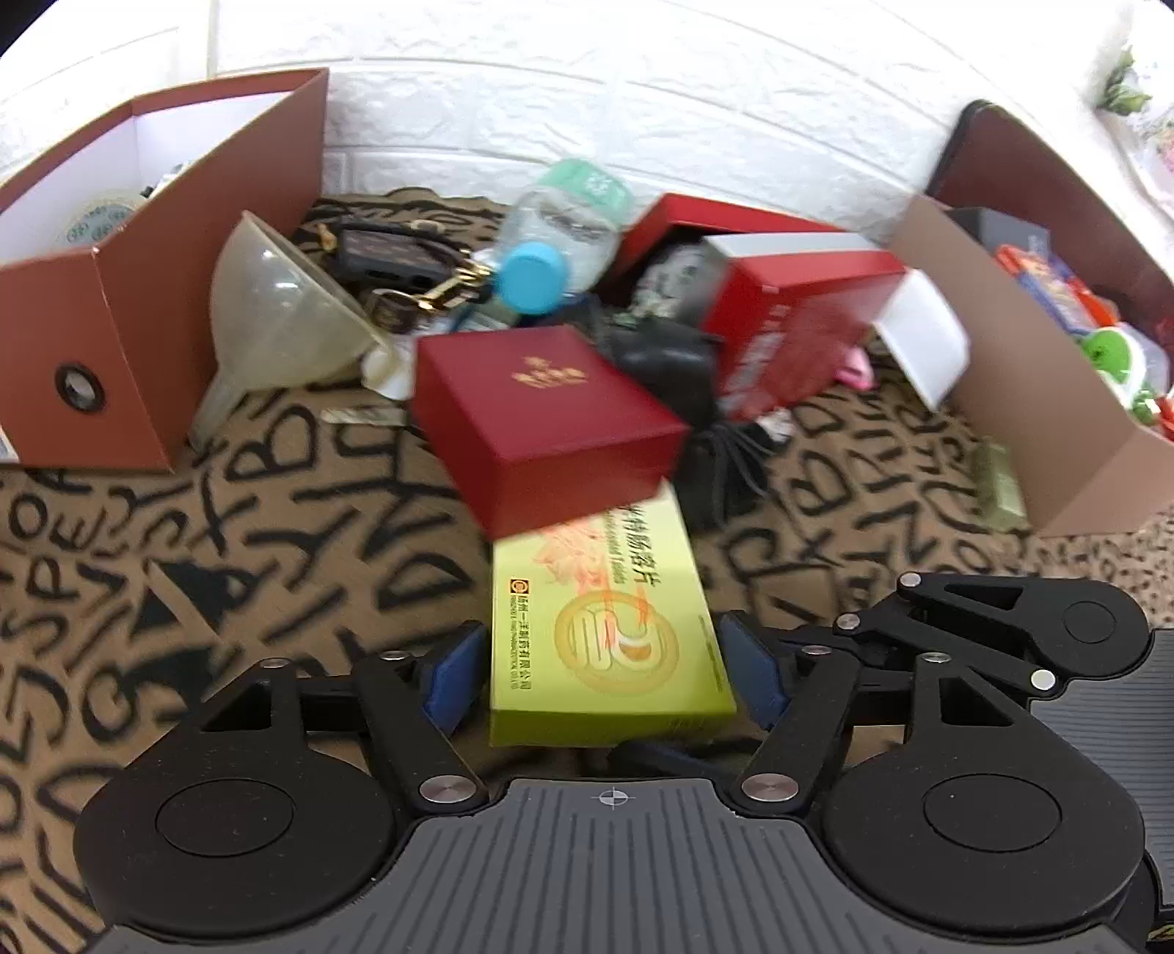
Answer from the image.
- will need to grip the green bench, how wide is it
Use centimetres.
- not in view
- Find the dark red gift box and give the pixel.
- (544,417)
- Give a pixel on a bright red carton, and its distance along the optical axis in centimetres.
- (793,322), 20 cm
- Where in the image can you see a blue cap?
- (531,279)
